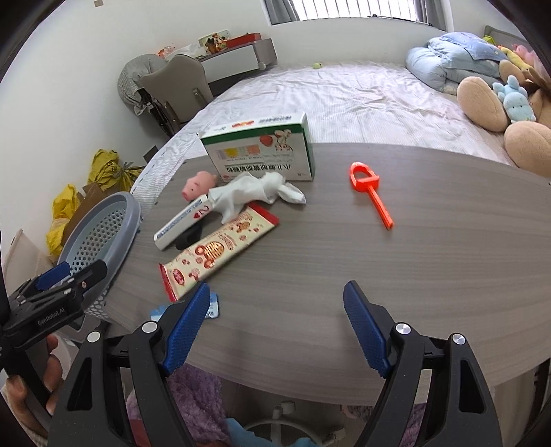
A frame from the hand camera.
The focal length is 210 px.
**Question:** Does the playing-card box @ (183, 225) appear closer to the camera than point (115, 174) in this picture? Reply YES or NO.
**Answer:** YES.

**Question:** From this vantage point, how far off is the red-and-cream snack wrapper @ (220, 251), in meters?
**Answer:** 0.202 m.

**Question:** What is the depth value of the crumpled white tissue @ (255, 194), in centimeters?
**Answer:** 22.1 cm.

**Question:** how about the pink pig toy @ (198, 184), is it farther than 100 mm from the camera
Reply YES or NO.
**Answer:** YES.

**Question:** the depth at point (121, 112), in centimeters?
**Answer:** 107.7 cm.

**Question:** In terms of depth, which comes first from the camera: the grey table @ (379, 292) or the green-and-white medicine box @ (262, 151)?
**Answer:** The grey table.

